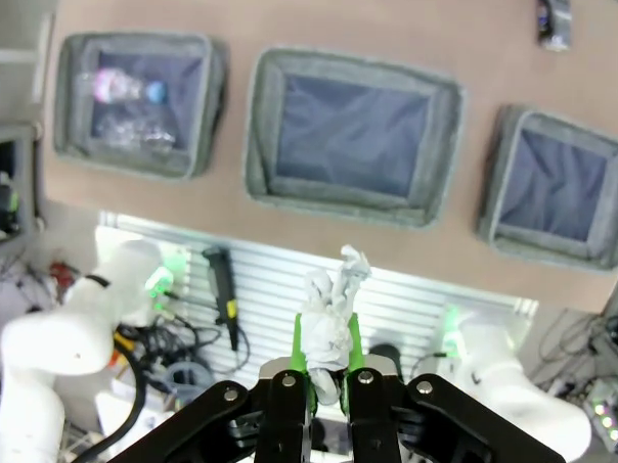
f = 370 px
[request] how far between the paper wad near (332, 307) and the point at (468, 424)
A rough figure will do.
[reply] About 7 centimeters.
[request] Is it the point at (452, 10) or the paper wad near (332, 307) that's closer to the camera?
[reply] The paper wad near (332, 307).
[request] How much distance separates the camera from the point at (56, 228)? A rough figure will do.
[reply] About 171 centimeters.
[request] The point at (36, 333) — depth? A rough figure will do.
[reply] About 47 centimeters.
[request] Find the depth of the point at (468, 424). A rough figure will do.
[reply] About 8 centimeters.
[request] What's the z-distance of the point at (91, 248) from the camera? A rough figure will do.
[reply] About 172 centimeters.
